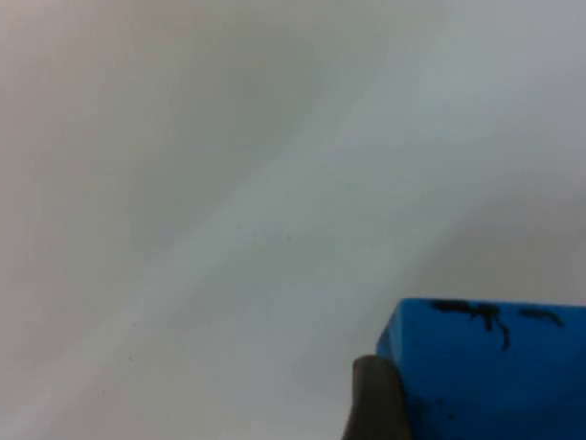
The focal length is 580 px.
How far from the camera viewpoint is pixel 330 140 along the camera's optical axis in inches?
11.68

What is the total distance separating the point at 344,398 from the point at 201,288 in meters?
0.085

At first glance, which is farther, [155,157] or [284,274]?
[155,157]

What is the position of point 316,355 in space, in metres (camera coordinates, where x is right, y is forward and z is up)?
(0.011, 0.267, -0.062)

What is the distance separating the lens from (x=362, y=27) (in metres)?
0.312

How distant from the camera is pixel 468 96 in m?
0.294

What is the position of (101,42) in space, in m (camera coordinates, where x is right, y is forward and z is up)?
(-0.106, 0.329, 0.098)

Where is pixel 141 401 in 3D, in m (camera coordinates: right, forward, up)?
(-0.070, 0.270, -0.084)

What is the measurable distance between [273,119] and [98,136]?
94 mm

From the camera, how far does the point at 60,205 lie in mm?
304

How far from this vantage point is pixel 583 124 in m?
0.284

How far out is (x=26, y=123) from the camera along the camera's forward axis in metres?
0.320

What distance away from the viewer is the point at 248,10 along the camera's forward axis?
32.3 cm

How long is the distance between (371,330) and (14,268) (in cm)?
18.0

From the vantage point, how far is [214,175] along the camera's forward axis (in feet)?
0.980

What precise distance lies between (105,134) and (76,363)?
4.67 inches

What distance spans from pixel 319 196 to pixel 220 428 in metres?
0.119

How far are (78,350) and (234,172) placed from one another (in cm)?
11.5

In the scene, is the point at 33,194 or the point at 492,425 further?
the point at 33,194

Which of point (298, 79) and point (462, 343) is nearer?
point (462, 343)

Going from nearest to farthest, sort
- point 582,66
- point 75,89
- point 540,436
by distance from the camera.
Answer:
point 540,436, point 582,66, point 75,89

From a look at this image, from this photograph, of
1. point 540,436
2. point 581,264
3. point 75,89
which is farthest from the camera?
point 75,89

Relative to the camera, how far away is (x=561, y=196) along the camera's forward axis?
276 mm
